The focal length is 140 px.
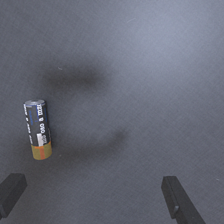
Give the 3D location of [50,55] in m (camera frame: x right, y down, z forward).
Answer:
(-0.064, -0.059, 0.151)

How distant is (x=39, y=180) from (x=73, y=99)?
139mm

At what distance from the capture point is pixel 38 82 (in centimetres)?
16.2

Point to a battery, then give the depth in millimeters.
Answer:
[38, 128], 161 millimeters

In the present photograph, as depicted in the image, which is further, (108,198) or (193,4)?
(108,198)

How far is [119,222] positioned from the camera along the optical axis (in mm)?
244

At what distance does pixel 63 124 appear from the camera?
18.0 centimetres

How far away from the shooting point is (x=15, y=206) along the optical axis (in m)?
0.239

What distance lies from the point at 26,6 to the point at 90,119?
127 mm

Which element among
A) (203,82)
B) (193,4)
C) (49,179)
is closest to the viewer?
(193,4)

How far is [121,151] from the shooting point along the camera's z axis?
0.626ft

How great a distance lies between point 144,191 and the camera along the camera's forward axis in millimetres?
216

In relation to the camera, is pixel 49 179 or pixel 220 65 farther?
pixel 49 179

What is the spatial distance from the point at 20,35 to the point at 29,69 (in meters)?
0.033

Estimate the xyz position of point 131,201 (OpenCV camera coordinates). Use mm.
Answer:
(32, 143, 225)

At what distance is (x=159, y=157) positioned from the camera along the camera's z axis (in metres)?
0.192

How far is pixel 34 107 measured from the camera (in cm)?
15.2

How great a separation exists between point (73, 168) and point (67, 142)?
44 mm
